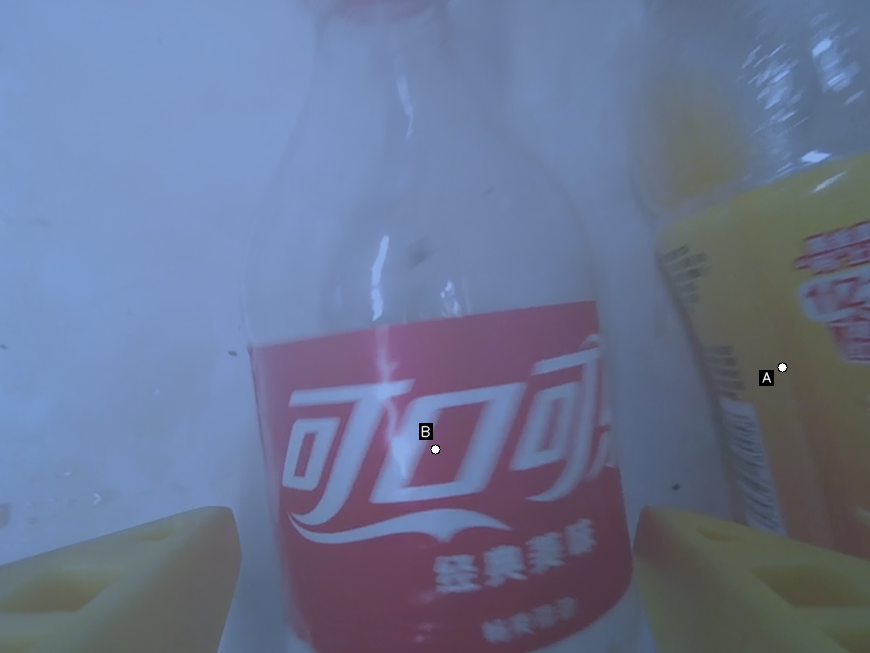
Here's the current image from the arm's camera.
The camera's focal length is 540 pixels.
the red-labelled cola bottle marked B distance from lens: 6.9 centimeters
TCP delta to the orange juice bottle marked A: right by 6.9 centimeters, up by 2.0 centimeters, forward by 2.4 centimeters
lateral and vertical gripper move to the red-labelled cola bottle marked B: left by 0.1 centimeters, up by 2.9 centimeters
